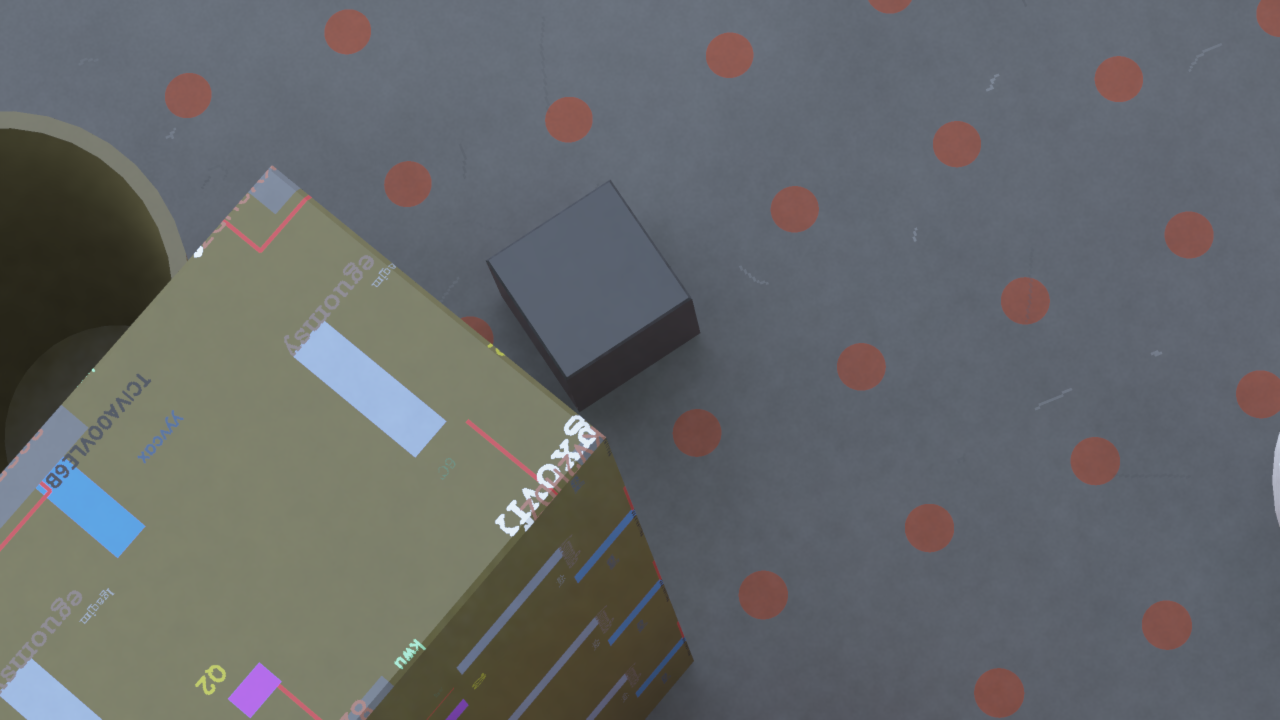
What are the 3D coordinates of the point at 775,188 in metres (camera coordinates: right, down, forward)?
(0.026, -0.033, 0.723)

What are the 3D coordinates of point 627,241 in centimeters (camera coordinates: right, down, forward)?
(-0.2, -2.2, 69.4)

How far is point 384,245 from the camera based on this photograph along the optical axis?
72.7cm

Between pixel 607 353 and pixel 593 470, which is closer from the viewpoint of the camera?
pixel 593 470

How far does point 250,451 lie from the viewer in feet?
1.669

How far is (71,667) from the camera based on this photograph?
0.504 meters

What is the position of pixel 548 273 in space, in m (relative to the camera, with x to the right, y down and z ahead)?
(-0.017, -0.016, 0.694)

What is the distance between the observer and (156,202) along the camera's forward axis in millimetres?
625

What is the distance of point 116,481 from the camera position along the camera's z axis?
509mm

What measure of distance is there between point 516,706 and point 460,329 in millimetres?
94

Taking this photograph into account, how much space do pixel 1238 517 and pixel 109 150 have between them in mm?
225

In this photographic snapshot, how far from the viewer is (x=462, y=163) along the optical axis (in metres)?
0.729

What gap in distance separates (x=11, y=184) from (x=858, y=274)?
0.546 ft

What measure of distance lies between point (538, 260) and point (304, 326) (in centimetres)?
18.5

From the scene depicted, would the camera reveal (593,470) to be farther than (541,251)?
No

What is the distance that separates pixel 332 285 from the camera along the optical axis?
0.513 m

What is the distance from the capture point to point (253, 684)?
50.1 centimetres

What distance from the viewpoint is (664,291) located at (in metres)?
0.691

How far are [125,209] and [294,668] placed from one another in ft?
0.547

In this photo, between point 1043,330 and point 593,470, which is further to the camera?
point 1043,330

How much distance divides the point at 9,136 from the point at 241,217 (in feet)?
0.422
